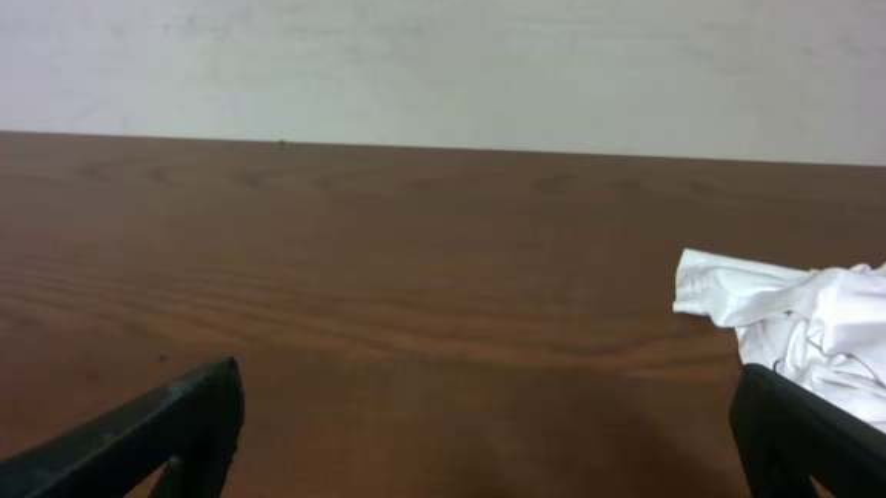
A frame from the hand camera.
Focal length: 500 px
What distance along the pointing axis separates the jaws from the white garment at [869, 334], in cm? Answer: Around 17.3 centimetres forward.
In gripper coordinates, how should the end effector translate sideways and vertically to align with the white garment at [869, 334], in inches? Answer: Shift 9.0 inches right and 4.6 inches down.
